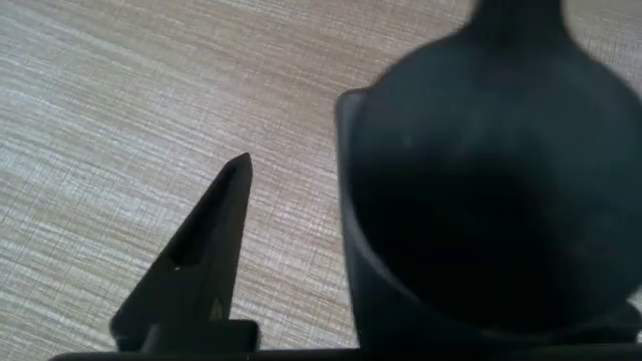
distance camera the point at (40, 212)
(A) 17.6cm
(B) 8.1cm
A
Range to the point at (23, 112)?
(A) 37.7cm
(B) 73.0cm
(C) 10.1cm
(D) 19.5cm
D
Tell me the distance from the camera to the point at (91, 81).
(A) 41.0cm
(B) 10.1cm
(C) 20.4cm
C
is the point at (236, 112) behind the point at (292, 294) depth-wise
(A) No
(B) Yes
B
